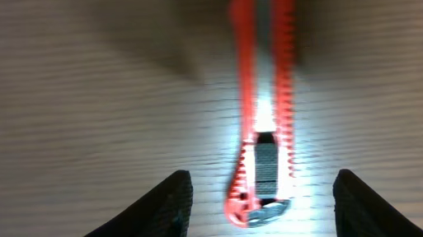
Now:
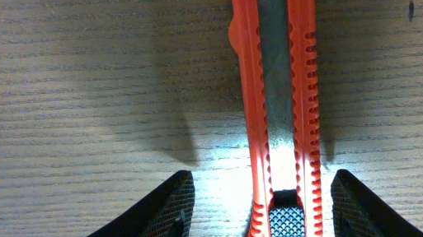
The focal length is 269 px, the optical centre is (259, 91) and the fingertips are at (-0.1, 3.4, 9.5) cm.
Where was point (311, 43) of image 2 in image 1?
[288, 19]
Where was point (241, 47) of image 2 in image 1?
[237, 23]
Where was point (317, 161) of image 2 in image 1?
[290, 108]
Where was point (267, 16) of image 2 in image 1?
[258, 0]
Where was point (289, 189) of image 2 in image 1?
[270, 131]
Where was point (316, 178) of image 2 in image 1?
[289, 122]
